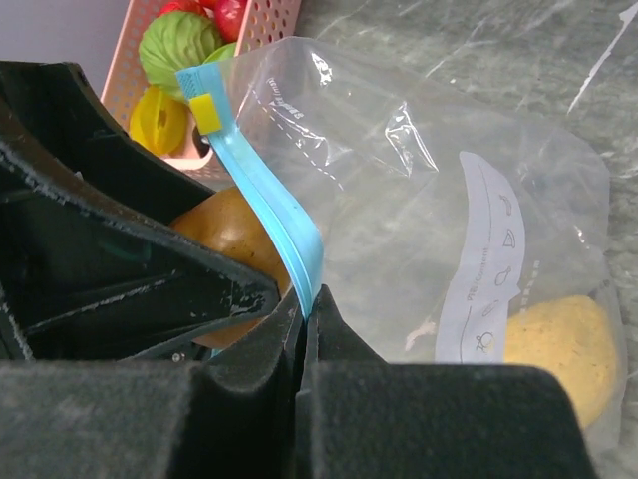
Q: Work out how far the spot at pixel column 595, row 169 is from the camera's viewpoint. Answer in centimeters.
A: 31.1 centimeters
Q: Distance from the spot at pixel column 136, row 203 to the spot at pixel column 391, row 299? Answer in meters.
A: 0.229 meters
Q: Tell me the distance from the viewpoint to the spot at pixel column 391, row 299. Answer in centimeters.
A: 36.9 centimeters
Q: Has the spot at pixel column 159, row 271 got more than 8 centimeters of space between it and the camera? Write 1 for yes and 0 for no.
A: 1
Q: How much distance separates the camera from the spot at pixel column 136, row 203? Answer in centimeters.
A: 21.2 centimeters
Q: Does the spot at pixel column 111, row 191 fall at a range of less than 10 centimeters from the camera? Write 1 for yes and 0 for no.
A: 0
